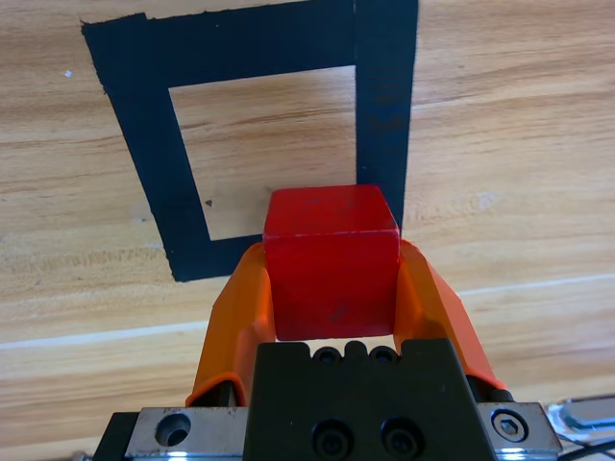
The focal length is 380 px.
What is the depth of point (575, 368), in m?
0.233
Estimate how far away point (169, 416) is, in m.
0.076
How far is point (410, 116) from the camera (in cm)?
13.6
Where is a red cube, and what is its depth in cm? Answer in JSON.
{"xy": [330, 237], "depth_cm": 10.8}
